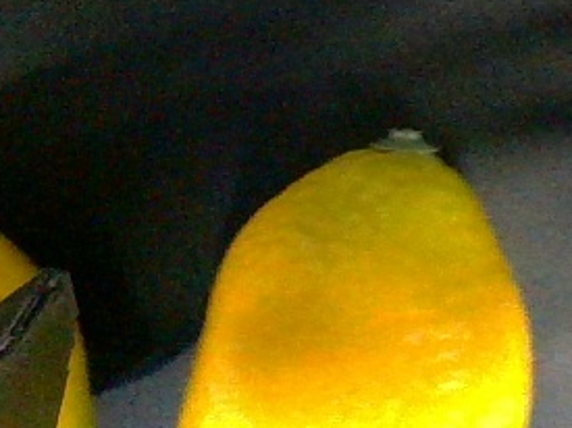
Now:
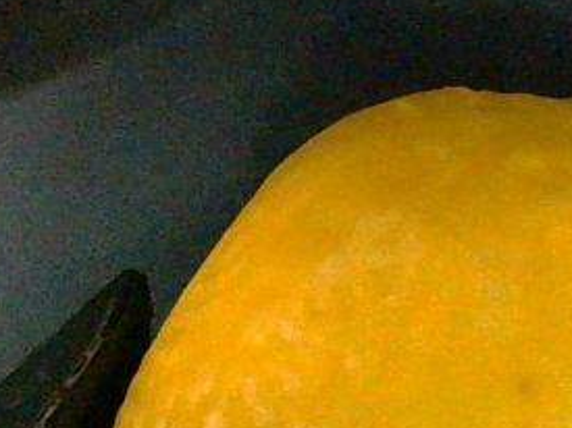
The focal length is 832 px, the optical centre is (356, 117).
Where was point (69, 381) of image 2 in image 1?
on the gripper
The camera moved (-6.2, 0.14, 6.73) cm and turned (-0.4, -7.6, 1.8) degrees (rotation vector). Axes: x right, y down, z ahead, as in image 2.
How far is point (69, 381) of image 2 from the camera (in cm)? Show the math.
Same point in image 1: it moves with the camera, so can't triangulate
Estimated depth ≈ 7.5 cm
